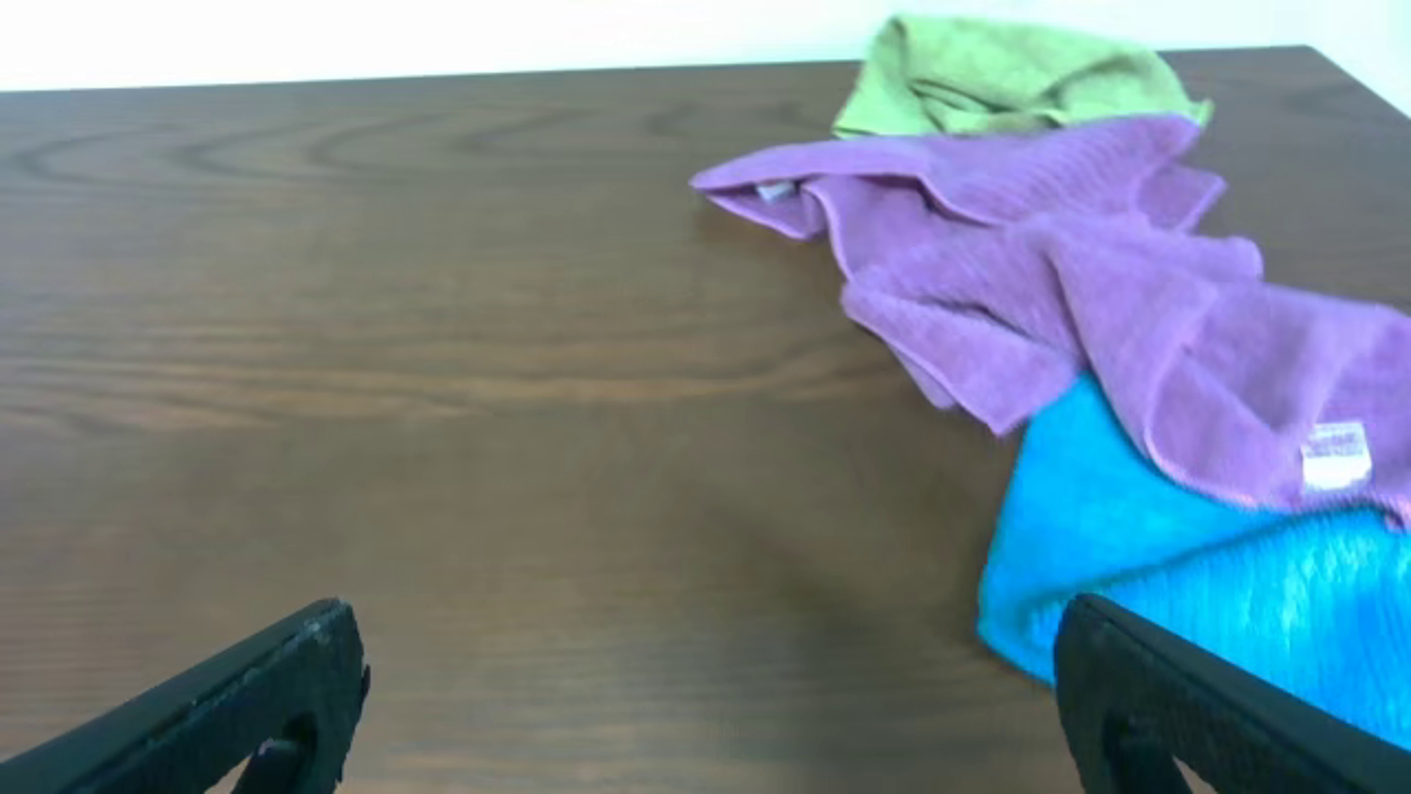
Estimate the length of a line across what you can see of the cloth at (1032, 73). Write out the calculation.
Actual size ~ 19.6 cm
Edge pixels: (860, 76), (1170, 71)
Apparent size = sqrt((1170 - 860)**2 + (76 - 71)**2) = 310 px
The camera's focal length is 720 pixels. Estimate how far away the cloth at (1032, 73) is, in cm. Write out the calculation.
Depth = focal length * actual size / apparent size = 720 * 19.6 / 310 = 45.5 cm
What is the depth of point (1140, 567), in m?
0.29
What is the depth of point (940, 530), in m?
0.31
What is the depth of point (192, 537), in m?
0.31
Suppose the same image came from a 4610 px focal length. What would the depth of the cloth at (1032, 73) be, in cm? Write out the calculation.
Depth = focal length * actual size / apparent size = 4610 * 19.6 / 310 = 291.5 cm
